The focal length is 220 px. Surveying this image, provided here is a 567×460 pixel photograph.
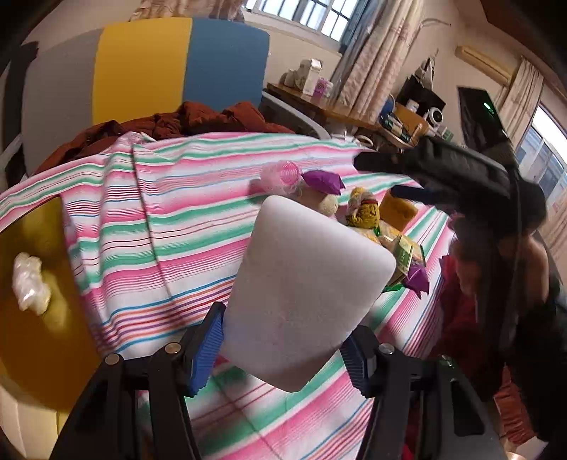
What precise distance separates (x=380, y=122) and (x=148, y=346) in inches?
76.37

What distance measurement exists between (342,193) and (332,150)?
0.202 metres

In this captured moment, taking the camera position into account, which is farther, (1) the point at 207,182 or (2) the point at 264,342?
(1) the point at 207,182

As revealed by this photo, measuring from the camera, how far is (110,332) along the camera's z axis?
0.141 m

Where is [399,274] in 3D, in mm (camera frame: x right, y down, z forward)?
(145, 32, 233)

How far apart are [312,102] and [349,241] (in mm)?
1126

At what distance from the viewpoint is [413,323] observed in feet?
0.815

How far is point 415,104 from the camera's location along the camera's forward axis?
1533 mm

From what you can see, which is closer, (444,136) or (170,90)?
(170,90)

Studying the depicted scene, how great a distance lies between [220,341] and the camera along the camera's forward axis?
0.336 feet

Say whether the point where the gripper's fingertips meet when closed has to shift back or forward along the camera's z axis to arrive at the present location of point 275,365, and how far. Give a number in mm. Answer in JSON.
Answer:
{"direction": "back", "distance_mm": 30}

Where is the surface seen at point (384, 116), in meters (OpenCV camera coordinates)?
(0.880, -1.099, 1.422)

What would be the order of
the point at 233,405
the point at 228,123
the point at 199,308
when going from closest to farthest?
the point at 233,405 < the point at 199,308 < the point at 228,123

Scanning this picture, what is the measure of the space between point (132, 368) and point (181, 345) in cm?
2.4

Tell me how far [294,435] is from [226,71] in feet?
3.531

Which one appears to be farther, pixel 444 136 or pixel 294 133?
pixel 444 136

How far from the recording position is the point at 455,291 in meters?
0.272

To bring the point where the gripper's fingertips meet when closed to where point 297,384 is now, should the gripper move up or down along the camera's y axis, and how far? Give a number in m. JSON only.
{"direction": "down", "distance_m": 0.039}

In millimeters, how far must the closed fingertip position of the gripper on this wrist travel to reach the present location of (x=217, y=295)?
91

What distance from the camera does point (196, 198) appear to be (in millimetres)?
273

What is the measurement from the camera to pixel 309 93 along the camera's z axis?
103.9 cm

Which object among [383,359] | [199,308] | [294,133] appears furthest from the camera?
[294,133]

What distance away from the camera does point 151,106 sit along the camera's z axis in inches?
23.76

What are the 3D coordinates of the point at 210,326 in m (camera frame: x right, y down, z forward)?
(-0.031, 0.035, 0.091)

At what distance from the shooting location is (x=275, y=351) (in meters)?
0.098

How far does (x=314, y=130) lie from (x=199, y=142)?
479mm

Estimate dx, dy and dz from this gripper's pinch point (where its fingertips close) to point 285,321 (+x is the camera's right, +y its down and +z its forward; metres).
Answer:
(0.003, -0.003, -0.039)
